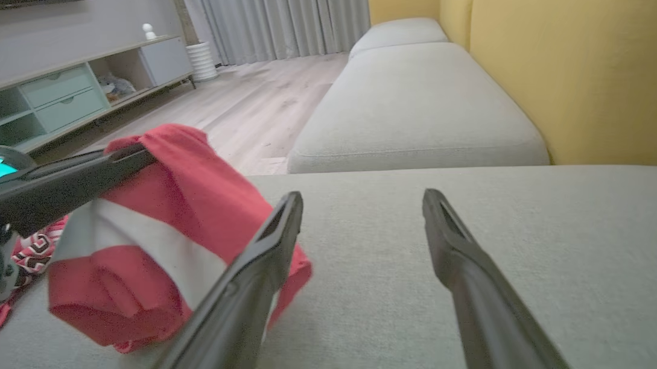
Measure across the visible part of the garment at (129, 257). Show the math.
Real size ≈ 13.0 cm
Edges: (76, 327), (212, 150)
Size in the image = √((212 - 76)² + (327 - 150)²) = 223 px
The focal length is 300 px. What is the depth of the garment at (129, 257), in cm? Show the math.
Distance = focal length · real size / size in the image = 300 · 13.0 / 223 = 17.5 cm
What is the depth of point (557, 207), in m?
0.35
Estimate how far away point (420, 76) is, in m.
0.94
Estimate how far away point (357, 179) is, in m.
0.47
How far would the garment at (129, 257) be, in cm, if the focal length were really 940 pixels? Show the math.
Distance = focal length · real size / size in the image = 940 · 13.0 / 223 = 54.8 cm
